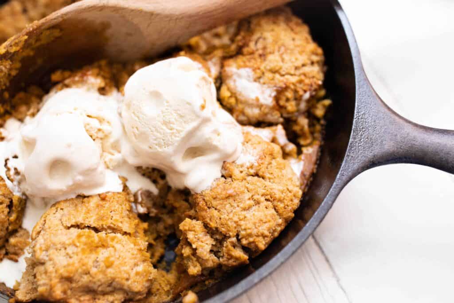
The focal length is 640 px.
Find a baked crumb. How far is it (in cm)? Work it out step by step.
Location: (240, 209)
Endpoints: (189, 272), (281, 151)
Apparent size = sqrt((281 - 189)^2 + (272 - 151)^2) = 152 px
Actual size: about 7.0 cm
Distance = focal length * actual size / apparent size = 640 * 7.0 / 152 = 29.5 cm
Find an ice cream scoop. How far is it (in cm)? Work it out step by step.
Location: (178, 124)
Endpoints: (144, 68), (212, 180)
Apparent size = sqrt((212 - 144)^2 + (180 - 68)^2) = 131 px
Actual size: about 6.0 cm
Distance = focal length * actual size / apparent size = 640 * 6.0 / 131 = 29.3 cm
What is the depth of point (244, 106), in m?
0.317
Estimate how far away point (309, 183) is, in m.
0.320
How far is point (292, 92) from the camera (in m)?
0.316
